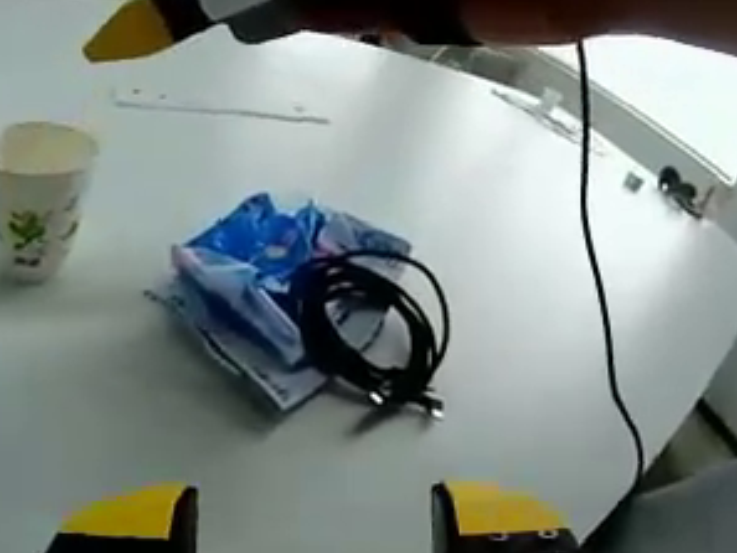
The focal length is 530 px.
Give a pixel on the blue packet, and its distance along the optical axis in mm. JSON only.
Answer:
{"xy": [251, 288], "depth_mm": 281}

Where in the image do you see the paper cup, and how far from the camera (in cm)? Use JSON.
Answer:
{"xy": [38, 197], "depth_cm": 23.2}

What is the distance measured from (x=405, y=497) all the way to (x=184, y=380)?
0.134 metres

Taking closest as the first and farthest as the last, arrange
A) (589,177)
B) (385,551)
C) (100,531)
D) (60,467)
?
1. (100,531)
2. (60,467)
3. (385,551)
4. (589,177)

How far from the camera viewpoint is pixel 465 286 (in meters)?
0.470

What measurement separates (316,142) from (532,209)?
13.01 inches

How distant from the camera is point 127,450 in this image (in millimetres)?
217

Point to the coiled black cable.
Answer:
(375,326)

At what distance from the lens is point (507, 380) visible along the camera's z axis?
38.1cm

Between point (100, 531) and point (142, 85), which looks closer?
point (100, 531)

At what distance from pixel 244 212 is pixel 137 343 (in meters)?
0.142

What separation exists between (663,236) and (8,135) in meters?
1.132

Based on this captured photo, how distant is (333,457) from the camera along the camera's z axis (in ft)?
0.876

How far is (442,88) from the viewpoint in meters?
1.217

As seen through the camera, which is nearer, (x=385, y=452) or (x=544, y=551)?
(x=544, y=551)

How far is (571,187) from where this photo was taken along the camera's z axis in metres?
0.959

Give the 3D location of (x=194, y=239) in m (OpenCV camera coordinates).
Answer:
(-0.115, -0.024, 0.333)

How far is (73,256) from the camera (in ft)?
0.977

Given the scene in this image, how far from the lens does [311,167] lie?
1.785 ft

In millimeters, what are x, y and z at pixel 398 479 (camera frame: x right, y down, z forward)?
(18, 111, 271)
